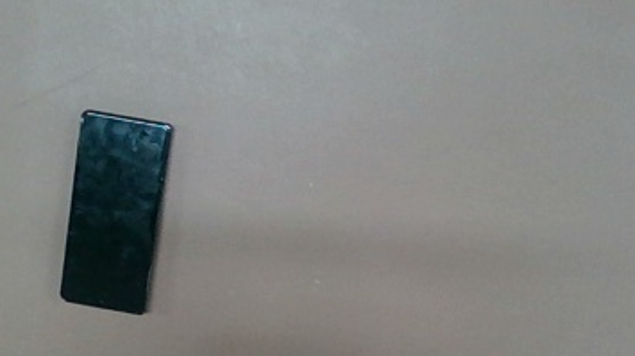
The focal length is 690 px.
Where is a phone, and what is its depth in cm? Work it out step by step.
Location: (124, 151)
Endpoints: (101, 307), (128, 117)
Size in pixels = √((128 − 101)² + (307 − 117)²) = 192 px
Real size ≈ 15.7 cm
Distance = focal length × real size ÷ size in pixels = 690 × 15.7 ÷ 192 = 56.4 cm
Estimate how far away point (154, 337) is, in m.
0.59
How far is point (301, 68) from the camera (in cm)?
53.9
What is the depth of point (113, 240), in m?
0.57
